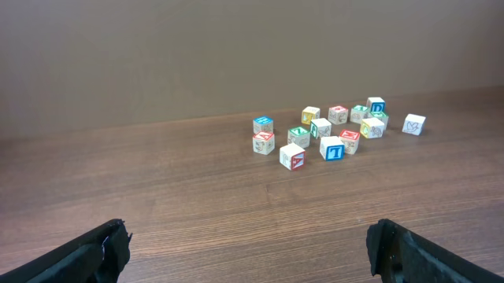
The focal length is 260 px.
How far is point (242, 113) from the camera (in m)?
0.622
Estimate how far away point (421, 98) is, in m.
0.651
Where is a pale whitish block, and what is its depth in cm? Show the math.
Location: (413, 122)
Opposite edges: (411, 134), (416, 115)
Span in the image = √((416 − 411)² + (134 − 115)²) = 20 px
Actual span ≈ 3.8 cm
Depth = focal length × actual span / span in the image = 260 × 3.8 / 20 = 49.4 cm
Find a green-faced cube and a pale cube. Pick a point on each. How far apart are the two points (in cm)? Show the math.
Green-faced cube: at (298, 134), depth ≈ 45.8 cm
Pale cube: at (331, 144), depth ≈ 42.3 cm
Difference in the image plane ≈ 5.3 cm
Depth difference = 45.8 − 42.3 = 3.5 cm
Total distance = √(difference in the image plane² + depth difference²) = √(5.3² + 3.5²) = 6.4 cm
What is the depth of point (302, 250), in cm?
28.6
